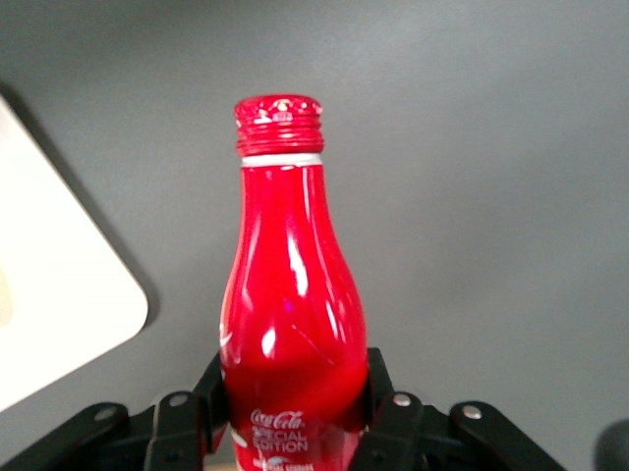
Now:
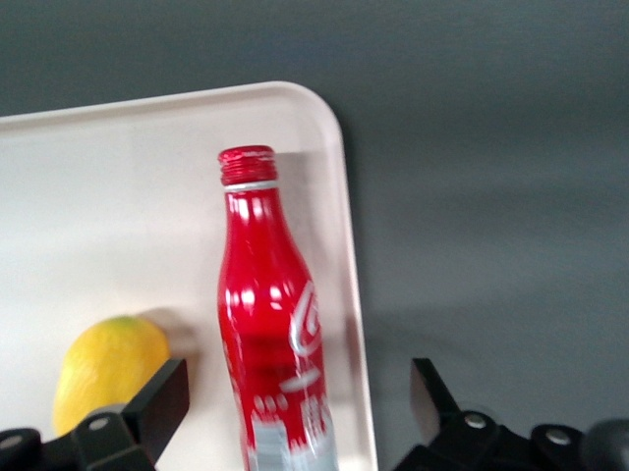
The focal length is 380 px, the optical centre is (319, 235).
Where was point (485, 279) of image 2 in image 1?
[141, 145]
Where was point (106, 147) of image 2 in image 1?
out of view
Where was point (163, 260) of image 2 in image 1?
out of view
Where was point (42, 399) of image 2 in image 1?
out of view
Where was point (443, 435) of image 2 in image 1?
on the gripper
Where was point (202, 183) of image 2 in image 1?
out of view
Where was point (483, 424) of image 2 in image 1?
on the gripper
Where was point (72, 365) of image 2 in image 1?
out of view
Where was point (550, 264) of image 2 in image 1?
[176, 118]
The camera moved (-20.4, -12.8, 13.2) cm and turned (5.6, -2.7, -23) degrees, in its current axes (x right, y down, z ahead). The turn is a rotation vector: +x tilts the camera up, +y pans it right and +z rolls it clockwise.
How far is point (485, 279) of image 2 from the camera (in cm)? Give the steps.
Match in image 1: (141, 145)
Lens distortion: small
Without the rotation = (141, 145) rotated by (-5.6, 2.7, 23) degrees = (206, 128)
Parallax in x = 206 - 485 = -279 px
Pixels from centre = 206 - 319 = -113 px
Depth = (focal length * move right - pixels from centre * move ahead) / parallax = (380 * (-20.4) - (-113) * 13.2) / (-279) = (-7752 - (-1491.6)) / (-279) = -6260.4 / (-279) = 22.4 cm
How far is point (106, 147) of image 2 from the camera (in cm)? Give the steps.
Match in image 1: out of view, so can't triangulate
Estimated depth: about 21.8 cm
